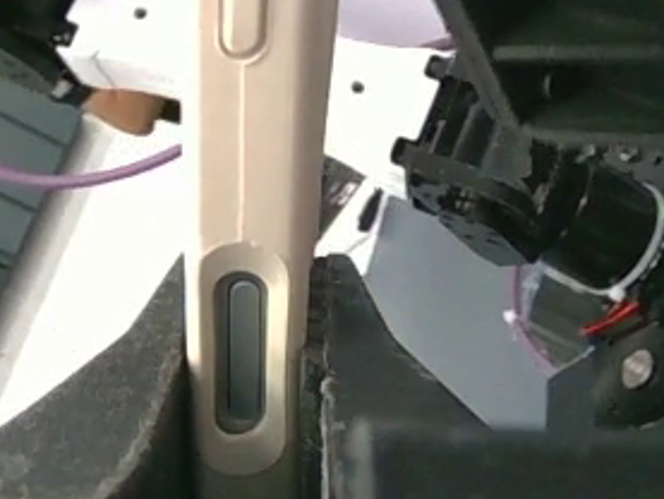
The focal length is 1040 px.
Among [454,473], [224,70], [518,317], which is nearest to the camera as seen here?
[454,473]

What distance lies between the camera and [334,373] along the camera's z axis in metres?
0.097

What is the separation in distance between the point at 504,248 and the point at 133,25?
21.2 centimetres

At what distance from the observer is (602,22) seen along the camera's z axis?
0.190 m

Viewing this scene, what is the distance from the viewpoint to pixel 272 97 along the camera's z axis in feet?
0.288

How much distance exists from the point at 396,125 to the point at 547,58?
0.291 metres

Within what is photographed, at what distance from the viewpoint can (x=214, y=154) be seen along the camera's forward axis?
0.090m

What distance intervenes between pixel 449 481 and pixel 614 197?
0.509 m

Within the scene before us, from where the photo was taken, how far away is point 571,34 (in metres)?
0.195

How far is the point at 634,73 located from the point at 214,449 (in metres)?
0.140

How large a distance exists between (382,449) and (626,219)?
1.671ft

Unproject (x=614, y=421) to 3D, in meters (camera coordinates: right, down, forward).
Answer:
(0.139, 0.083, 0.520)

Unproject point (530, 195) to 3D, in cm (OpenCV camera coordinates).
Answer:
(9.3, -2.6, 48.5)

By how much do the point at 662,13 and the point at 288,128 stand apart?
0.367ft

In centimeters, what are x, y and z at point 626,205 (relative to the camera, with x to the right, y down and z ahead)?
(14.8, -2.3, 52.4)

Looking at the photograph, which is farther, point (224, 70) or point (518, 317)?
point (518, 317)

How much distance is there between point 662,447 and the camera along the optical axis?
0.034 meters

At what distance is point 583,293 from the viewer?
579mm

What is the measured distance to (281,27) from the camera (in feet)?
0.278

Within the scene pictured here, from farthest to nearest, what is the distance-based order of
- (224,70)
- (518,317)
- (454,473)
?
1. (518,317)
2. (224,70)
3. (454,473)

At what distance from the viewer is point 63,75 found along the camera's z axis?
1.744 feet

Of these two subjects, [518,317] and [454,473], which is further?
[518,317]
